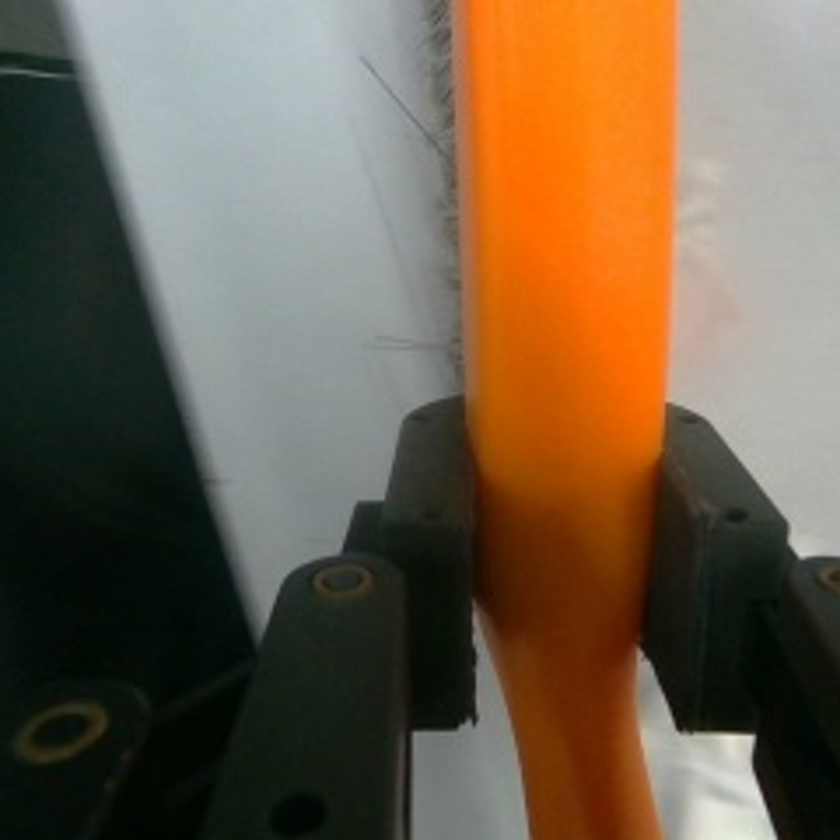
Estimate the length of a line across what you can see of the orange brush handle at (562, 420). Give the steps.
Real size ≈ 2.2 cm
Endpoints: (470, 420), (663, 420)
Apparent size = 663 - 470 = 193 px
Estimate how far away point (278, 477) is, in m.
0.164
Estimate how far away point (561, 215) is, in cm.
7.9
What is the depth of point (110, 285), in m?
0.252
